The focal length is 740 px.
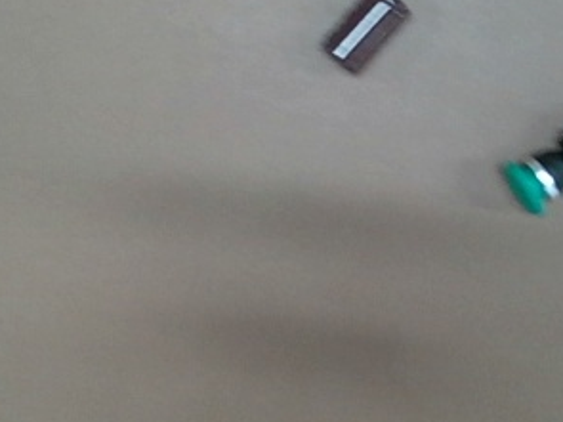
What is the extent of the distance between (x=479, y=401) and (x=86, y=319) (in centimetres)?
28.0

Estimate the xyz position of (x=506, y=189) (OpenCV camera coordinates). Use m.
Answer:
(0.145, -0.013, 0.479)

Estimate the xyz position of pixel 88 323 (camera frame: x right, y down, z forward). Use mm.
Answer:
(-137, 80, 522)

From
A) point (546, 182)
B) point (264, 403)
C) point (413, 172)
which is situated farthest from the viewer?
point (264, 403)

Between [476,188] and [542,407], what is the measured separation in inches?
6.21

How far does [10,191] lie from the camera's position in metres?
0.513

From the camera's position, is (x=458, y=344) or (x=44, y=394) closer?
(x=458, y=344)

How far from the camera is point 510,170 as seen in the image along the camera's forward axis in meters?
0.462

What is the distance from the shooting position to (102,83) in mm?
494

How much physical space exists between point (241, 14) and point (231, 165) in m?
0.098

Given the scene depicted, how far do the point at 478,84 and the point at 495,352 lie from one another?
17.8 cm

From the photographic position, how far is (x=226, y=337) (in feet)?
1.684

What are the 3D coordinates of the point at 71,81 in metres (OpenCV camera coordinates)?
(-0.141, -0.087, 0.496)

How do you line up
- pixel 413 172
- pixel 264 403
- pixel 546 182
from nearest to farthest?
pixel 546 182
pixel 413 172
pixel 264 403

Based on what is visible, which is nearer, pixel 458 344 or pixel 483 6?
pixel 483 6

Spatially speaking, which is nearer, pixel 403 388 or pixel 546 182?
pixel 546 182

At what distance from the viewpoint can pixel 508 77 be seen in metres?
0.469

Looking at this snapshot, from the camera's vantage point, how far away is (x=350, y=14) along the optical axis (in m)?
0.452

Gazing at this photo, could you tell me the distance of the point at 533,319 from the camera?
49.1 centimetres

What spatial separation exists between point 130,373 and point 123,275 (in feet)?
0.235

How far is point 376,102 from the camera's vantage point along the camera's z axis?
0.479m

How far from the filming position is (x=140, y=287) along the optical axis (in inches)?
20.23

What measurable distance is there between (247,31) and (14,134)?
0.176 meters
